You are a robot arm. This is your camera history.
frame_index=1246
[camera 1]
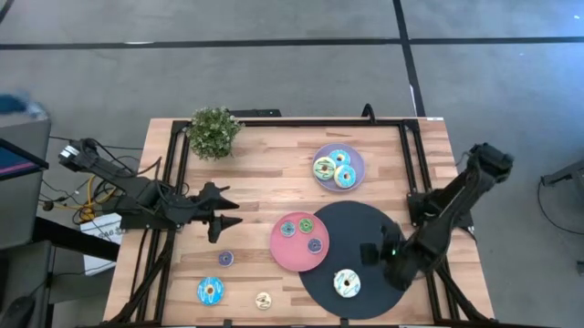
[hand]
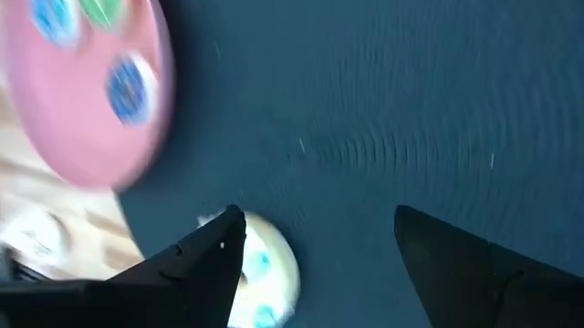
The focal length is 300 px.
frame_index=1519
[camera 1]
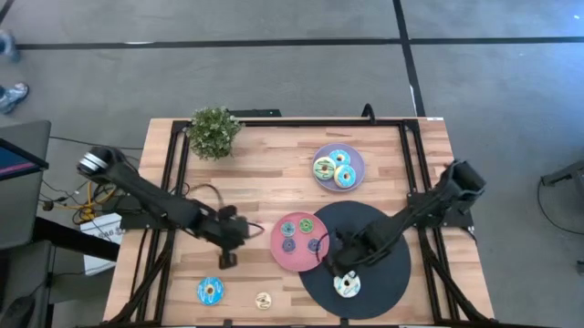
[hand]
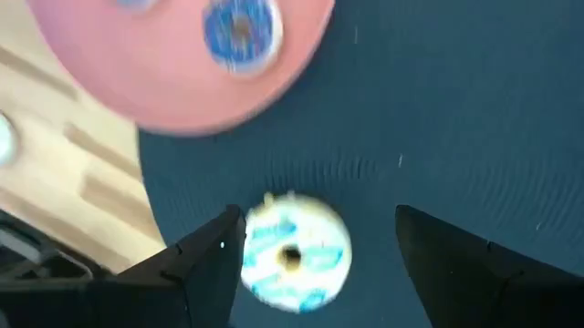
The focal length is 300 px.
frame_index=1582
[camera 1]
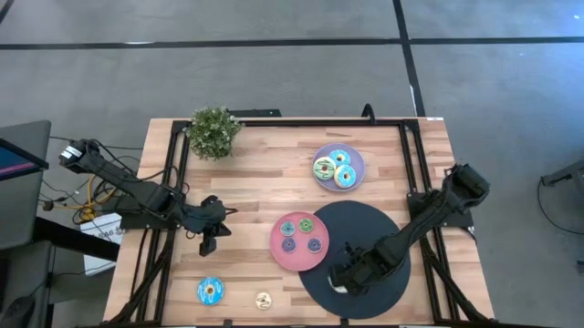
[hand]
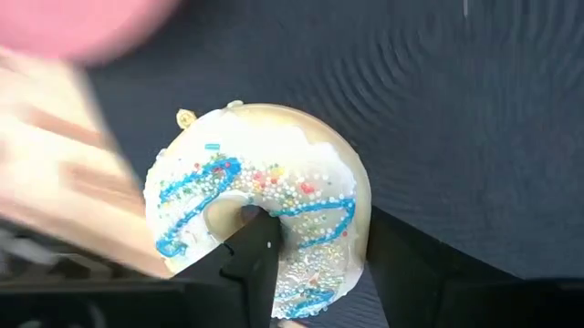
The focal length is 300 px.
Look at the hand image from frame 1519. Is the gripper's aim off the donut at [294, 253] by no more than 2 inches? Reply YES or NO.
NO.
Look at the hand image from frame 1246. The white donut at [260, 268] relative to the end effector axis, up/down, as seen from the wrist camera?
Down: 2.9 inches.
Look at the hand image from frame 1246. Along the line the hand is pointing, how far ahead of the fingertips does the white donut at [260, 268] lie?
2.3 inches.
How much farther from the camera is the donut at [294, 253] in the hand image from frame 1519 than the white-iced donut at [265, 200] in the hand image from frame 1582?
4.7 inches.
